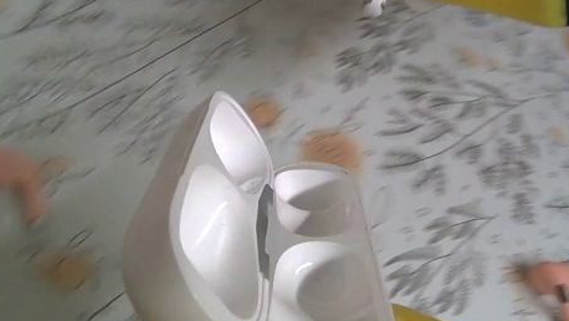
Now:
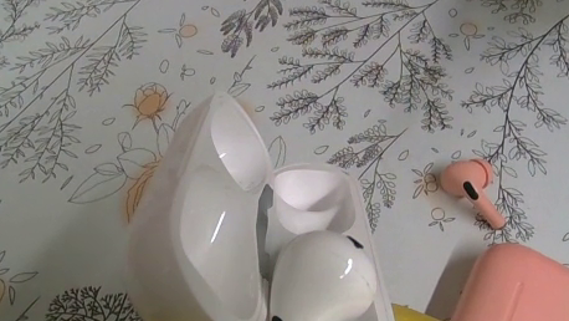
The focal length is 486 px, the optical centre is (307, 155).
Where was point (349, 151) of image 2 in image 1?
[447, 220]
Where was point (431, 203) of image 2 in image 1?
[515, 293]
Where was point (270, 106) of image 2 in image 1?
[378, 153]
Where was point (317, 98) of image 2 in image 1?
[422, 159]
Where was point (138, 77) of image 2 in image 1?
[252, 81]
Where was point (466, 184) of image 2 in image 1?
[560, 287]
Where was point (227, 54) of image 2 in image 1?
[341, 87]
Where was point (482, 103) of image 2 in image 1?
[562, 209]
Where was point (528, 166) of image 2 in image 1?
out of view
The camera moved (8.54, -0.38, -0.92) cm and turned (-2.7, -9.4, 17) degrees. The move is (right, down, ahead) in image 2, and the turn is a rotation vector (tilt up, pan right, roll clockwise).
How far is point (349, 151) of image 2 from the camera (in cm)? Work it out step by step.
In image 1: (447, 220)
Lens distortion: small
Without the rotation = (447, 220) rotated by (2.7, 9.4, -17) degrees = (547, 142)
Disparity in x = 547 − 349 = 198 px
Pixels from centre = 547 − 307 = 240 px
Depth = (focal length × move right − pixels from centre × move ahead) / disparity = (486 × 8.54 − 240 × (-0.92)) / 198 = (4150.44 − (-220.8)) / 198 = 4371.24 / 198 = 22.1 cm
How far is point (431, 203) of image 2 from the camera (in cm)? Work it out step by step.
In image 1: (515, 293)
Lens distortion: small
Without the rotation = (515, 293) rotated by (2.7, 9.4, -17) degrees = (646, 196)
Disparity in x = 646 − 431 = 215 px
Pixels from centre = 646 − 307 = 339 px
Depth = (focal length × move right − pixels from centre × move ahead) / disparity = (486 × 8.54 − 339 × (-0.92)) / 215 = (4150.44 − (-311.88)) / 215 = 4462.32 / 215 = 20.8 cm
